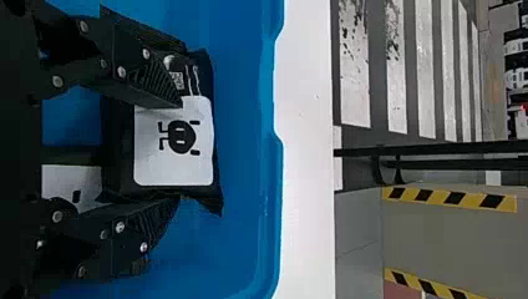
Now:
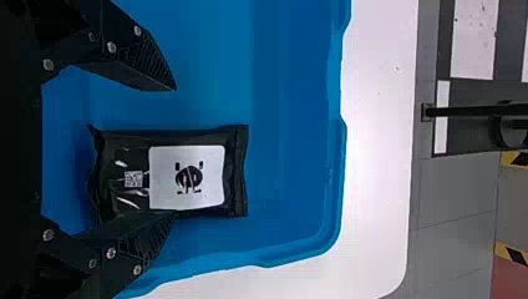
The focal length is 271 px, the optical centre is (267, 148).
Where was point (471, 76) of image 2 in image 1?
[355, 124]
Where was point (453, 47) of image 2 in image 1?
[342, 99]
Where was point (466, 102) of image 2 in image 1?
[354, 145]
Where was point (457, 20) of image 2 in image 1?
[343, 78]
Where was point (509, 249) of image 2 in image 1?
[394, 273]
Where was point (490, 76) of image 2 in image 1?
[368, 125]
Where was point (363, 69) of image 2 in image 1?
[286, 92]
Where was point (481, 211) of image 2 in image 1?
[371, 240]
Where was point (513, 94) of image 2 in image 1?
[386, 138]
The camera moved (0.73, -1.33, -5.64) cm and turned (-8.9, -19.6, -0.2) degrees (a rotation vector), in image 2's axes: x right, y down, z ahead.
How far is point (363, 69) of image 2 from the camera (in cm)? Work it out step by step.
Same point in image 1: (286, 92)
Lens distortion: small
Without the rotation = (286, 92) rotated by (8.9, 19.6, 0.2) degrees = (389, 39)
Parallax in y = 39 - 69 = -30 px
Pixels from centre = 39 - 148 = -109 px
Depth = (focal length · move down - pixels from centre · move ahead) / parallax = (271 · (-1.33) - (-109) · (-5.64)) / (-30) = (-360.43 - 614.76) / (-30) = -975.19 / (-30) = 32.5 cm
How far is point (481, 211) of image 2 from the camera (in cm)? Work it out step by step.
Same point in image 1: (371, 240)
Lens distortion: small
Without the rotation = (371, 240) rotated by (8.9, 19.6, 0.2) degrees = (490, 210)
Parallax in x = 490 - 481 = 9 px, too small to triangulate
Estimated depth ≈ 179.9 cm
